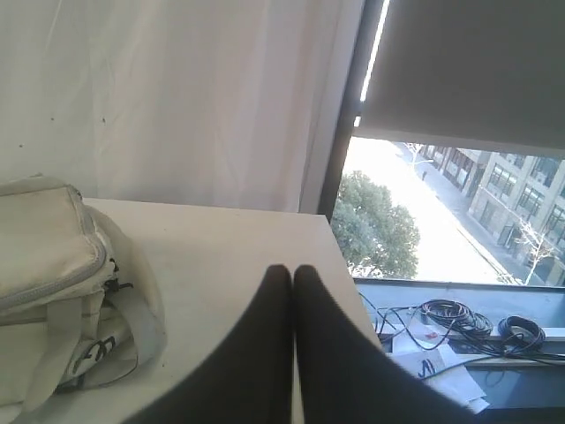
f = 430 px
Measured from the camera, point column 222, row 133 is 0.962 metres away.
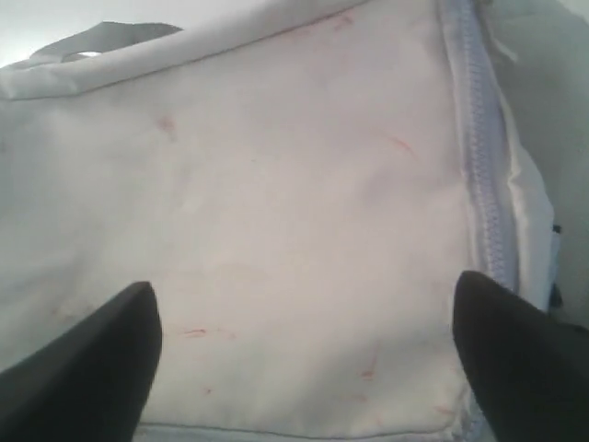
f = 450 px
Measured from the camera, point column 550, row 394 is 0.078 metres away.
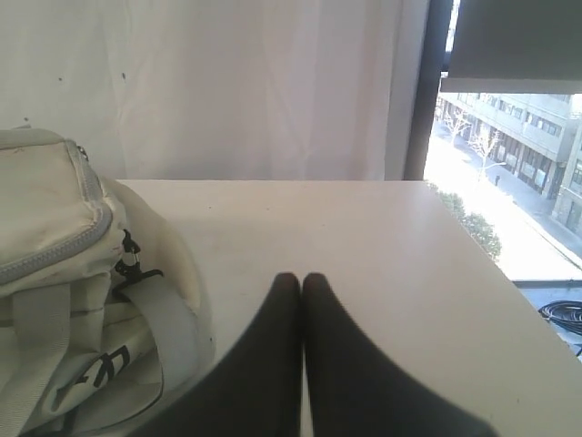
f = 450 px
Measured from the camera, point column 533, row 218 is 1.405 metres away.
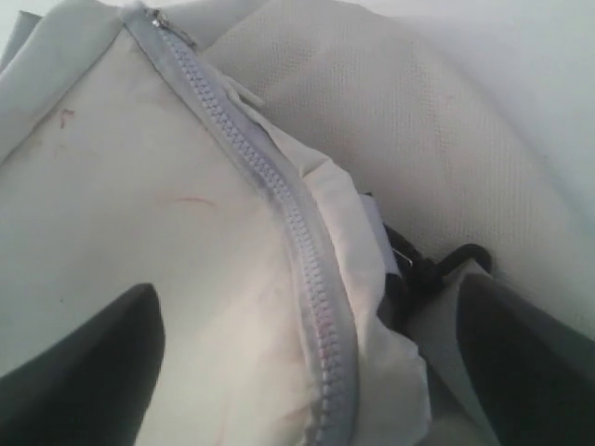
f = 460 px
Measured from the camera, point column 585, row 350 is 0.080 metres away.
